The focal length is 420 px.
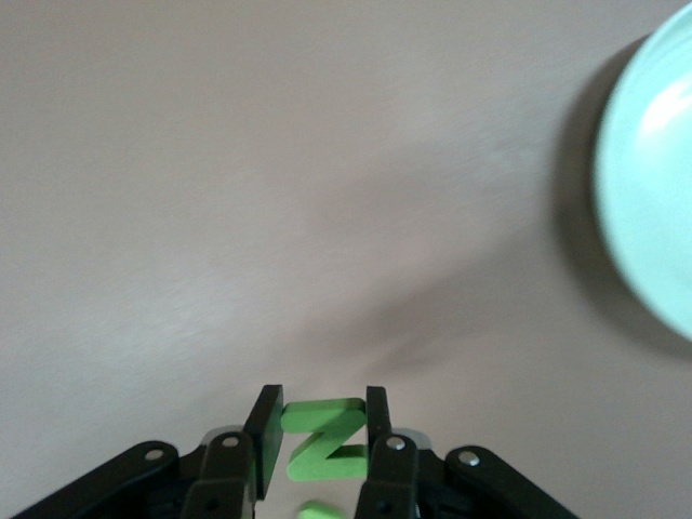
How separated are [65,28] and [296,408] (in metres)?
0.239

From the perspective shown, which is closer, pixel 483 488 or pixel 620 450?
pixel 483 488

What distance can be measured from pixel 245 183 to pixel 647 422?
0.873 feet

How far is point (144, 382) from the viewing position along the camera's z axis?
23.6 cm

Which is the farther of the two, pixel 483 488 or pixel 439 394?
pixel 439 394

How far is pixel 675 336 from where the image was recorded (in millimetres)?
237

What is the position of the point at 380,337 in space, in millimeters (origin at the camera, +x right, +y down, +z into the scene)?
(17, 41, 236)

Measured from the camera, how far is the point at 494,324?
236mm

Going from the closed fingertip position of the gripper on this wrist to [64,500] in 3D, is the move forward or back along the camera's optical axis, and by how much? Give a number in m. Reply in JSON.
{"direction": "back", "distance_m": 0.073}

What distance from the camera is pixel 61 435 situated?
0.236 meters

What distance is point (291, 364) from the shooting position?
0.774 ft

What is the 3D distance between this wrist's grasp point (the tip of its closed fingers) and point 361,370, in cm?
7.4

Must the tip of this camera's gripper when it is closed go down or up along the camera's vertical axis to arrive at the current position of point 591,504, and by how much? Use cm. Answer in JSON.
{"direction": "down", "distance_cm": 7.7}

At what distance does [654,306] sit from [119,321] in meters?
0.296

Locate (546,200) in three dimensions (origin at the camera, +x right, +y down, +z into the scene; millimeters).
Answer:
(110, -36, 233)

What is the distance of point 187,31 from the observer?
0.228 m

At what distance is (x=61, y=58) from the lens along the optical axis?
0.749 ft

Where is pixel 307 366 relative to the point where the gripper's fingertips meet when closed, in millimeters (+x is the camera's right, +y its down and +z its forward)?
(-13, -5, 72)

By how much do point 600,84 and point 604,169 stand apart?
0.049 metres

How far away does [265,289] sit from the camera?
0.768ft

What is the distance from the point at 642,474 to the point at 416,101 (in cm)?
25.0

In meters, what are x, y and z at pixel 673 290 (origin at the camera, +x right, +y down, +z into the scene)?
(0.176, 0.014, 0.226)

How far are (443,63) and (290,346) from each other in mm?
179

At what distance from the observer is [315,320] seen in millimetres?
235
